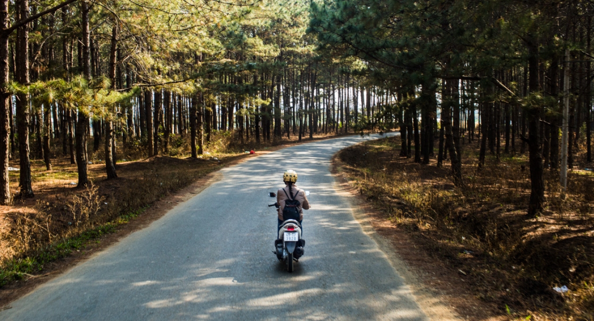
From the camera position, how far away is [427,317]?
4402 millimetres

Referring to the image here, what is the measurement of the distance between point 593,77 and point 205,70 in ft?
48.9

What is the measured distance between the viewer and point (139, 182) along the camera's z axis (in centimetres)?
1503

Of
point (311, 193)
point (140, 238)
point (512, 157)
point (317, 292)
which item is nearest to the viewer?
point (317, 292)

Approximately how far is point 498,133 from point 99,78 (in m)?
24.4

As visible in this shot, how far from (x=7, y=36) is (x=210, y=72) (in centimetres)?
815

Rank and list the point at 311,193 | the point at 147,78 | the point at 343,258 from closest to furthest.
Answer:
the point at 343,258
the point at 311,193
the point at 147,78

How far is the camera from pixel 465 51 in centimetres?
1136

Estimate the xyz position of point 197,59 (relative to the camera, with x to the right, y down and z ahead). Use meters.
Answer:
(-6.41, -6.55, 25.05)

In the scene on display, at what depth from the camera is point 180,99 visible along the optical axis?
3672cm

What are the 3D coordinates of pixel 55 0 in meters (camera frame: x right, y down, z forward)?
(-8.37, -5.56, 13.44)

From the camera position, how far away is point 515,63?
32.6 ft

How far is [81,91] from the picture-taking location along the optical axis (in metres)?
9.15

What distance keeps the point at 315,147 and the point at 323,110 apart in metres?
31.7

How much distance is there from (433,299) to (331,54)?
11836 millimetres

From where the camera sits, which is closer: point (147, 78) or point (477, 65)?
point (477, 65)

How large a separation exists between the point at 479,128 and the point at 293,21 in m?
24.6

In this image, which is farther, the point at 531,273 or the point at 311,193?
the point at 311,193

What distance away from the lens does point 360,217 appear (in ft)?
32.1

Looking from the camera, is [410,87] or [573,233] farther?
[410,87]

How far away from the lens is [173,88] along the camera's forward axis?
1617 centimetres

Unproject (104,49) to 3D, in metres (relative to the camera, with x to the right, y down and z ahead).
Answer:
(-15.62, -9.05, 31.53)

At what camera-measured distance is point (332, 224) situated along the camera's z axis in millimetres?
8938
